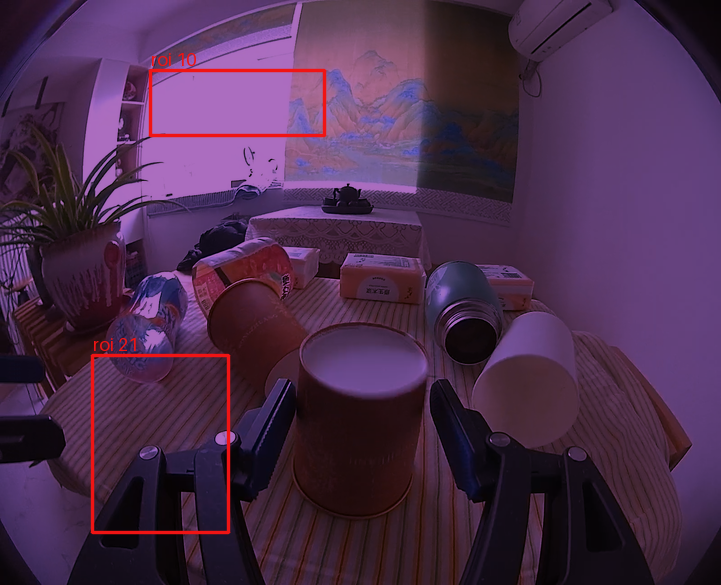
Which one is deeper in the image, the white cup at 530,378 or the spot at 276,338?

spot at 276,338

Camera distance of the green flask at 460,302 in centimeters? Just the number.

22.7

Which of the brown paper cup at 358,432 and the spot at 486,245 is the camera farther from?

spot at 486,245

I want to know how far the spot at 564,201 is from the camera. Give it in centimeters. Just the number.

100.8

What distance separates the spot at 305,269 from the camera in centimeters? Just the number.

39.2

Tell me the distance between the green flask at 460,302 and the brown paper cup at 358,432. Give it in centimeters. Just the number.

16.5

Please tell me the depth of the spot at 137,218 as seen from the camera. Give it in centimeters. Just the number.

181.9

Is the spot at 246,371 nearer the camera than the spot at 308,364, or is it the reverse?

spot at 308,364

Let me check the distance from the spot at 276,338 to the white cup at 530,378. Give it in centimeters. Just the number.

16.3

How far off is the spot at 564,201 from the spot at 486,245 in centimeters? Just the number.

66.7

